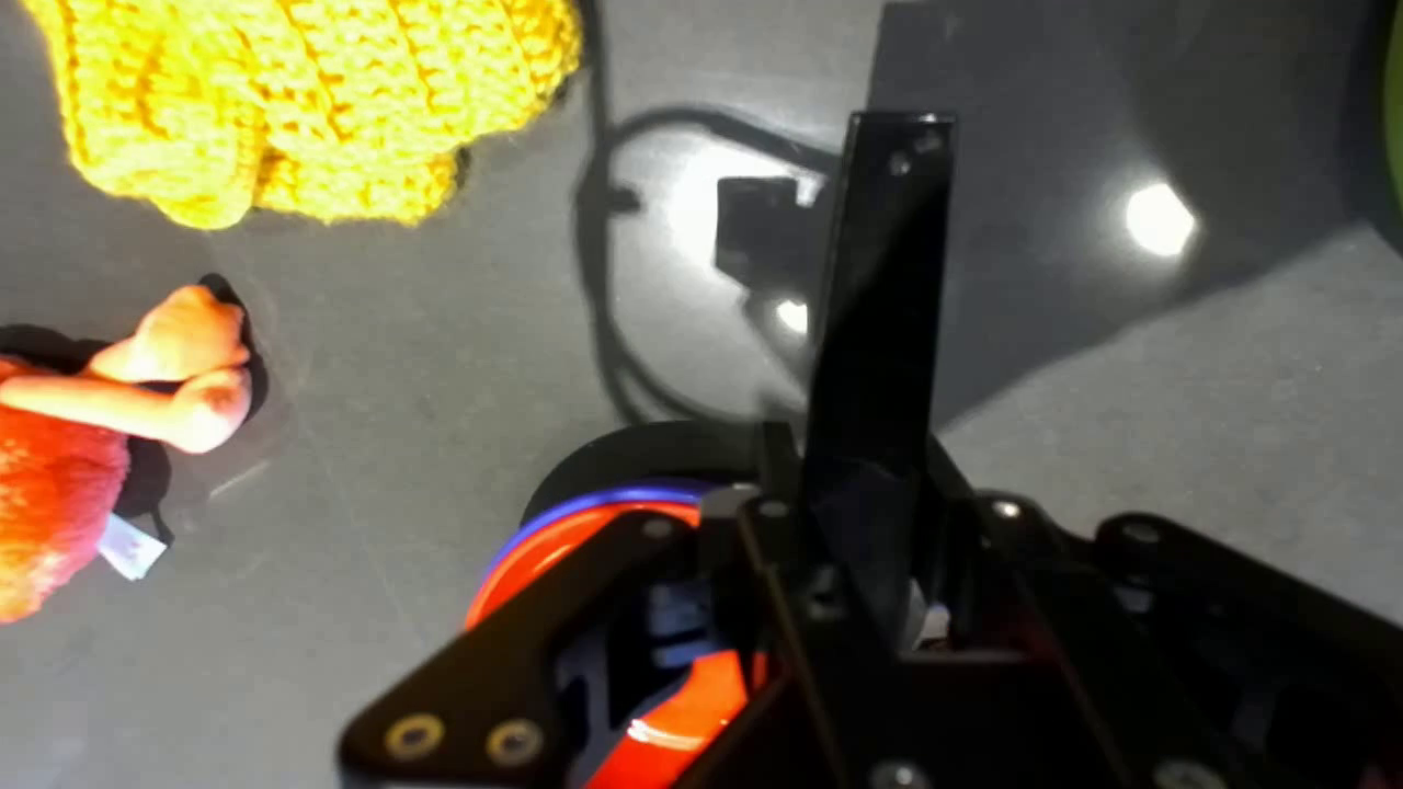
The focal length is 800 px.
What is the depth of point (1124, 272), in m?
0.248
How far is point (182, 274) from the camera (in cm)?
29.2
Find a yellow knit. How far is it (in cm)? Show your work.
Pixel: (285, 105)
Edges: (61, 113), (536, 113)
Size in pixels = 536 - 61 = 475 px
Real size ≈ 13.9 cm
Distance from the camera = focal length × real size / size in pixels = 800 × 13.9 / 475 = 23.4 cm
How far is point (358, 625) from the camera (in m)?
0.341
